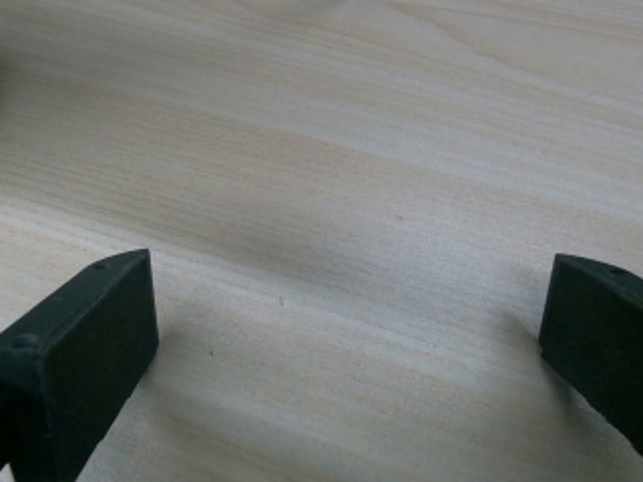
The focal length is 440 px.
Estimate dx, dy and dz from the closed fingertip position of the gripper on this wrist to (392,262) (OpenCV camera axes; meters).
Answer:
(0.019, 0.001, 0.037)

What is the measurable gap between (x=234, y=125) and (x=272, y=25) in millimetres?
65

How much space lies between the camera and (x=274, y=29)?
0.681 feet

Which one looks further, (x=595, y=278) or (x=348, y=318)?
(x=348, y=318)

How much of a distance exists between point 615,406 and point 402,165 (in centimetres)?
11.0

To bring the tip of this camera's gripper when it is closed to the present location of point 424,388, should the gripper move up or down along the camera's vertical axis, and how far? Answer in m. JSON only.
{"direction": "down", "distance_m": 0.037}

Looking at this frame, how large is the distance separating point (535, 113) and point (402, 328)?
0.376 feet

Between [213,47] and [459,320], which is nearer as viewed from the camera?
[459,320]

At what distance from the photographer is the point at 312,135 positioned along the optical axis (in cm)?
17.7

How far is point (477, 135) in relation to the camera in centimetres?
18.0

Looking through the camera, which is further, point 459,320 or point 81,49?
point 81,49

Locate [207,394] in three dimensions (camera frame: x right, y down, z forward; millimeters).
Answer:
(-33, 45, 127)

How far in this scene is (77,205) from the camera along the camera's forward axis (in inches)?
6.21

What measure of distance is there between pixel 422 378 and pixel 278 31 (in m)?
0.168

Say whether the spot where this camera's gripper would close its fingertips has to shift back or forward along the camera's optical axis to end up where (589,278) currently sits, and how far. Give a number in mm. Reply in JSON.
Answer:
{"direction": "back", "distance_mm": 26}

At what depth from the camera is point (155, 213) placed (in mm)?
157

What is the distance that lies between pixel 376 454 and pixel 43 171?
0.157 m

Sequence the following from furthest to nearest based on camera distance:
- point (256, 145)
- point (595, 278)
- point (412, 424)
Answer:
point (256, 145) → point (412, 424) → point (595, 278)

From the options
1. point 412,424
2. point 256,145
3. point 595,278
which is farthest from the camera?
point 256,145

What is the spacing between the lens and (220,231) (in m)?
0.154

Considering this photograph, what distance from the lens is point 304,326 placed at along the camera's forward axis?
138mm

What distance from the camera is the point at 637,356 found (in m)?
0.076

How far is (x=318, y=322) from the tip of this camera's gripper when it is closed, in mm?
33

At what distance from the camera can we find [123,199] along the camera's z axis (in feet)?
0.523

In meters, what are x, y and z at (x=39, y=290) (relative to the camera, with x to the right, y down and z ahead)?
(-0.093, 0.016, 0.141)

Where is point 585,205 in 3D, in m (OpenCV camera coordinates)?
(0.097, -0.013, 0.164)

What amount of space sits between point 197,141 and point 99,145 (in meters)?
0.040
